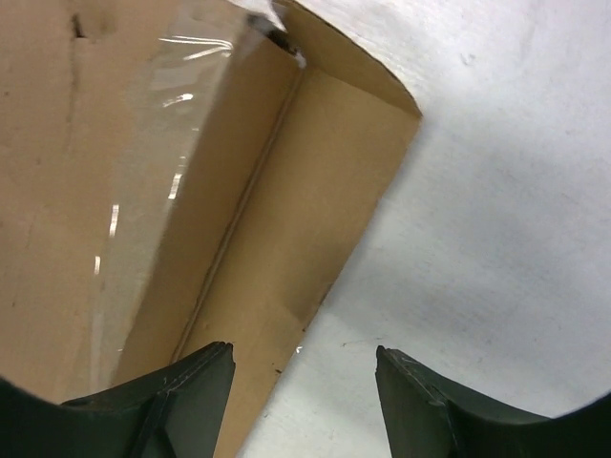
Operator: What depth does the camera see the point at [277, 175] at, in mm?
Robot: 169 mm
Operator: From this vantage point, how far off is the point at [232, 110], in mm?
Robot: 122 mm
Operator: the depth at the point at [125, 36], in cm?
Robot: 11.4 cm
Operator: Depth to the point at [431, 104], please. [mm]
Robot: 149 mm
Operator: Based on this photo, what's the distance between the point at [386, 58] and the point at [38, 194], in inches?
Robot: 5.6 in
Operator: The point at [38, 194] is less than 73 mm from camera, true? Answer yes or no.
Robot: No
